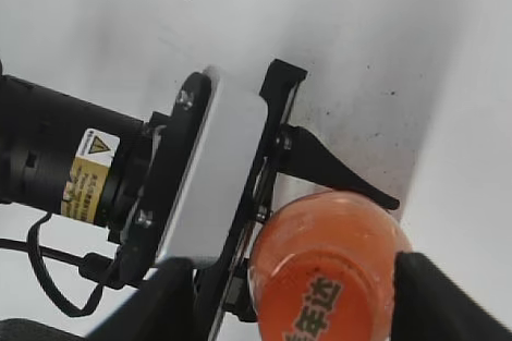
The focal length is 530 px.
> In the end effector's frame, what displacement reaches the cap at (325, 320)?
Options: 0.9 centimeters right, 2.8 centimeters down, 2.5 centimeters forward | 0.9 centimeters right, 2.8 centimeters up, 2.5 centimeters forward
0.9 centimeters right, 2.8 centimeters down, 2.5 centimeters forward
